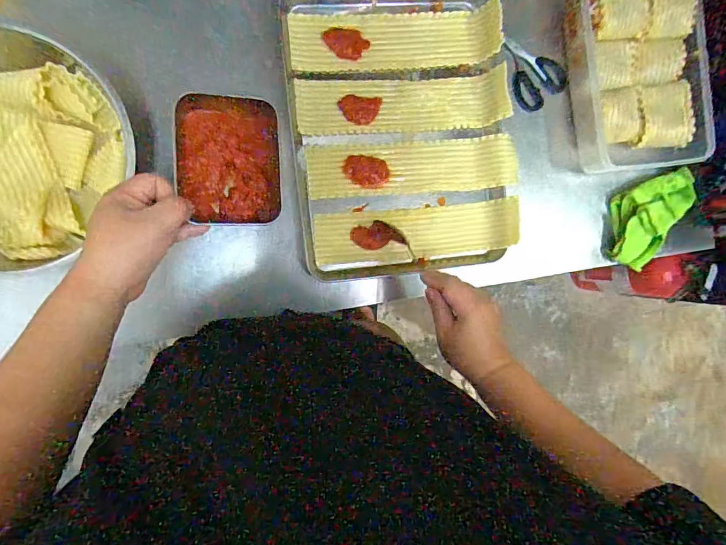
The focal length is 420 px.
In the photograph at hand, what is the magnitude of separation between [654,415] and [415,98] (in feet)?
4.134

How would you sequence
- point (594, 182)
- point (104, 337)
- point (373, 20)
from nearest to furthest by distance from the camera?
point (104, 337)
point (373, 20)
point (594, 182)

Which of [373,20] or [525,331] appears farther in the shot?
[525,331]

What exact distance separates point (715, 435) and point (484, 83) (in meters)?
1.381

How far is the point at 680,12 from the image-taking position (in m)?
0.589

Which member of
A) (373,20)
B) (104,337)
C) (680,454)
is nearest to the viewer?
(104,337)

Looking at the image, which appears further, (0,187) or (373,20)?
(373,20)

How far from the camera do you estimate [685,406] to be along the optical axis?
141.0 cm

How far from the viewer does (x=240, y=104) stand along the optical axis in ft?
1.407

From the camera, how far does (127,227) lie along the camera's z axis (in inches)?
13.49

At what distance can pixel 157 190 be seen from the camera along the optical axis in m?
0.376

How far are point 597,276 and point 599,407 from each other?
42.6cm

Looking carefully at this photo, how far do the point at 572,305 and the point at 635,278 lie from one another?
0.218 m

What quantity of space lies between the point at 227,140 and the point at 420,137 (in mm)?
289

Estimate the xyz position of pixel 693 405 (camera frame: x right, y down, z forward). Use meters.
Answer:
(1.062, 0.428, 1.402)

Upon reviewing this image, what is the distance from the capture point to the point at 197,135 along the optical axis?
425mm

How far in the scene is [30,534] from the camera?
261 millimetres

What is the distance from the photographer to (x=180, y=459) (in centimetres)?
34.5

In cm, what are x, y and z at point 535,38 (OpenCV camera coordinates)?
(24.4, -33.4, 61.6)

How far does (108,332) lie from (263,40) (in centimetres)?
41.7

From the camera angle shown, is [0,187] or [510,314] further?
[510,314]

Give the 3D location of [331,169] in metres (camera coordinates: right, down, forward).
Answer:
(-0.044, -0.143, 0.584)

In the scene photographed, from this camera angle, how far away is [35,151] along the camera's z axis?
492 mm
